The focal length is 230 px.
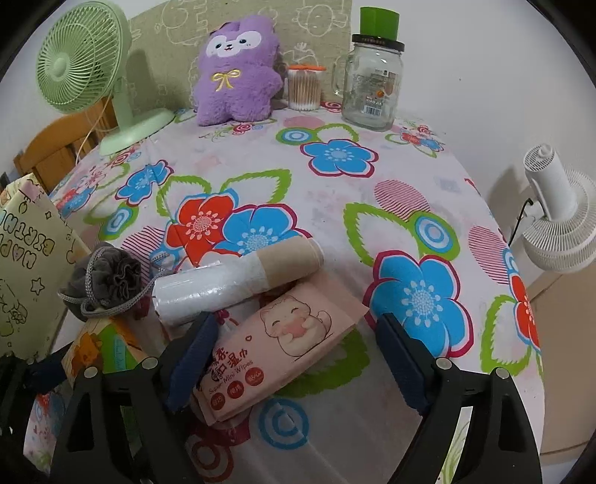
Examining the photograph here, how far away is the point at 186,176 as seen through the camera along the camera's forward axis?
0.205 m

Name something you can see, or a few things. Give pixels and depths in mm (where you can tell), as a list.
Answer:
- purple plush toy (234, 71): 239 mm
- pink wipes pack (283, 343): 98 mm
- grey drawstring pouch (108, 276): 95 mm
- white fan (554, 215)

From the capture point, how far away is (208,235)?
0.155 meters

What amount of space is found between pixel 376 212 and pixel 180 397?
17.2 centimetres

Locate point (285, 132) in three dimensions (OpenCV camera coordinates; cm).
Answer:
(-1.4, -15.5, 26.1)

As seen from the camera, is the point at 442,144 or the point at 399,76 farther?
the point at 442,144

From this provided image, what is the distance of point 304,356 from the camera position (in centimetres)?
9.2

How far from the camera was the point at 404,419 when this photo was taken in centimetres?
8.3

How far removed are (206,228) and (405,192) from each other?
173mm

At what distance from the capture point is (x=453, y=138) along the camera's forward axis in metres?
0.369

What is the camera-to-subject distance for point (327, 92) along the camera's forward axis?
348 millimetres

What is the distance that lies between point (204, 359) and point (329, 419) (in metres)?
0.065

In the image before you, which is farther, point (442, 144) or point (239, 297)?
point (442, 144)

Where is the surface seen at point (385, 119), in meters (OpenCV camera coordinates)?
(0.123, -0.189, 0.261)

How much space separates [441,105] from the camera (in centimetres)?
32.0

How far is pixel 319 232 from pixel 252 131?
0.199 meters

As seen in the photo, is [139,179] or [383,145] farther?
[383,145]

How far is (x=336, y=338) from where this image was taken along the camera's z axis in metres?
0.097
